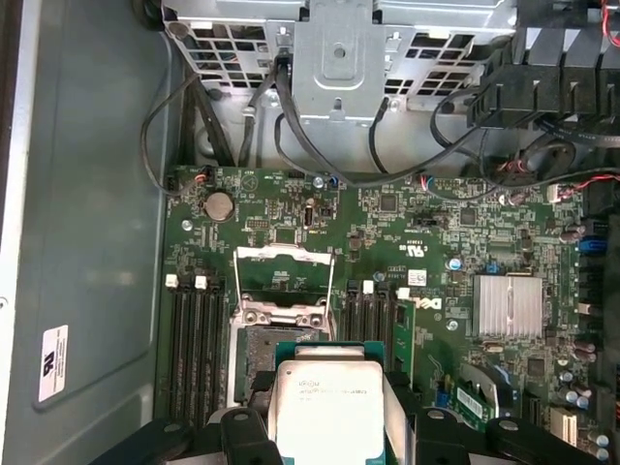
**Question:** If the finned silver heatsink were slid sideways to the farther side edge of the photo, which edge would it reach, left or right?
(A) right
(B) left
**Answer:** (B)

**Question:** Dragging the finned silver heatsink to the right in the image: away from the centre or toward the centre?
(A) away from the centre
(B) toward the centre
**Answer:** (A)

